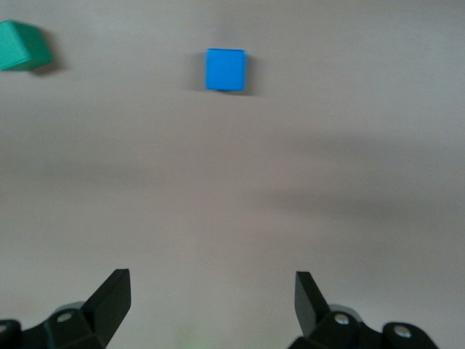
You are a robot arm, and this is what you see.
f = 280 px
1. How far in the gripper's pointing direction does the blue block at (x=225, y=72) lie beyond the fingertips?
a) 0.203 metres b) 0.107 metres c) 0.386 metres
a)
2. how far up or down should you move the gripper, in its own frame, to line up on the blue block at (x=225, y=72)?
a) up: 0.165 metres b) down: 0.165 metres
a)
